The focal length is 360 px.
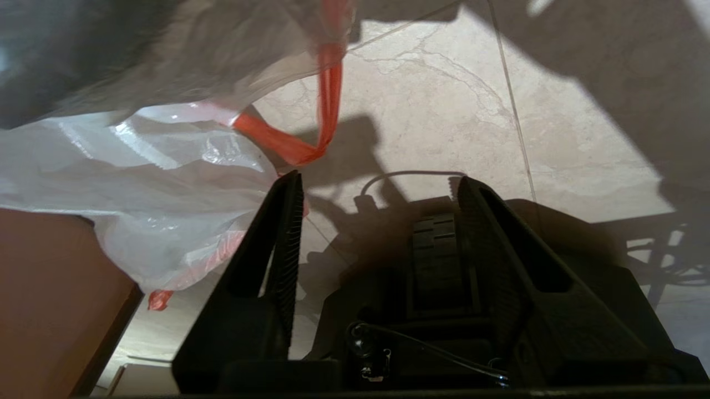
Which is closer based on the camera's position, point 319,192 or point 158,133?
point 158,133

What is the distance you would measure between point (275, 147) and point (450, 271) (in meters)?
0.245

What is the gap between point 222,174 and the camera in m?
0.333

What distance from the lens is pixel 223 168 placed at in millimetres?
333

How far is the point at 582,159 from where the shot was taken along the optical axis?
1.330 ft

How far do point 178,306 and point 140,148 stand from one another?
0.649 metres

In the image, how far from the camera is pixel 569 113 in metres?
0.365

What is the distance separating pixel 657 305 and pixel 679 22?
51.8cm

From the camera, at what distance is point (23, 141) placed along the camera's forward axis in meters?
0.254

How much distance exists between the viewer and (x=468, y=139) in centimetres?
40.3

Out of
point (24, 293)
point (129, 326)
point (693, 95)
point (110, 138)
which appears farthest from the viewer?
point (129, 326)

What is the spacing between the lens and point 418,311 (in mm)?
399

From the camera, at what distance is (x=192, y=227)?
1.076 ft

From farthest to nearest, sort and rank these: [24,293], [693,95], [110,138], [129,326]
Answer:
[129,326] > [24,293] > [693,95] > [110,138]

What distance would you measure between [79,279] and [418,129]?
20.45 inches

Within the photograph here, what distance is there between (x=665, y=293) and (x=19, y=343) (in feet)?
3.076

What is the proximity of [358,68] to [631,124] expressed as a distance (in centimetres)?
28.8

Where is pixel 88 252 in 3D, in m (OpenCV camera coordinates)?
(-0.399, 0.078, 0.527)

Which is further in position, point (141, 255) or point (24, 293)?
point (24, 293)

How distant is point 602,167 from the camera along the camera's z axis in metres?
0.410

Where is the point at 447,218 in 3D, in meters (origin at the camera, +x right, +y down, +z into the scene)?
(0.114, 0.022, 0.448)

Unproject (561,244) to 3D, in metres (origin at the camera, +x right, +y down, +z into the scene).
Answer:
(0.299, 0.063, 0.518)

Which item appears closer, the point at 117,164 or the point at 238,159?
the point at 117,164
